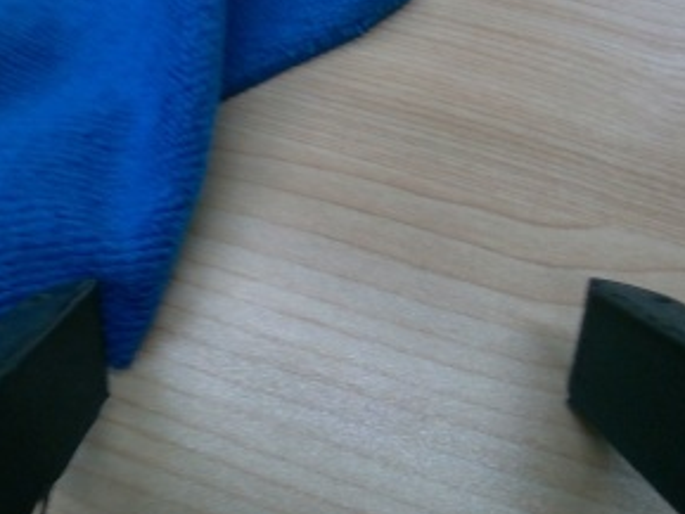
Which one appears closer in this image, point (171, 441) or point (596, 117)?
point (171, 441)

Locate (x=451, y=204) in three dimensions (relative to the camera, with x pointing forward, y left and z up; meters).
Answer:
(0.122, -0.025, 0.012)

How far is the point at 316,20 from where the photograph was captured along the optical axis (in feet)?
0.466

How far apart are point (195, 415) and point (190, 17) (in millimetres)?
79

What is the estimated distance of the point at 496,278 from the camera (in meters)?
0.114

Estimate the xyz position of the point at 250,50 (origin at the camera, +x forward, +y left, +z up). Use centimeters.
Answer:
(13.7, 2.5, 5.5)

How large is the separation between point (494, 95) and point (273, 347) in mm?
87

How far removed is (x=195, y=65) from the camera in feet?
0.325

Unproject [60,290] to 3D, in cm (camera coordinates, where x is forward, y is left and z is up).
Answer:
(8.0, 4.6, -0.5)

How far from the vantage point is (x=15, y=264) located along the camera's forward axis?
8.0 cm

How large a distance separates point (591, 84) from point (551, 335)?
0.072 m

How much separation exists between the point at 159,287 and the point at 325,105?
0.226 feet

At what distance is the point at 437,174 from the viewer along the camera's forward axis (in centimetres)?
12.6

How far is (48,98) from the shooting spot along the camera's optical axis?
0.105 m

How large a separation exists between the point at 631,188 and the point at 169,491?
12.0 centimetres

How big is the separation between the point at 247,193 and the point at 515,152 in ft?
0.215

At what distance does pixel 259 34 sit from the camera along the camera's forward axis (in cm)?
13.9

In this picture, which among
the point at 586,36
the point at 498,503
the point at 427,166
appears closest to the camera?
the point at 498,503

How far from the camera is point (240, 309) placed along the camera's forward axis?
0.356ft

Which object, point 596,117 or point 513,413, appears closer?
point 513,413

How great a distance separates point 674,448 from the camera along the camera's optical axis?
69 mm

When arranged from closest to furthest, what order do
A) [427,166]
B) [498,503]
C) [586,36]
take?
[498,503] → [427,166] → [586,36]

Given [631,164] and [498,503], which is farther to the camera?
[631,164]
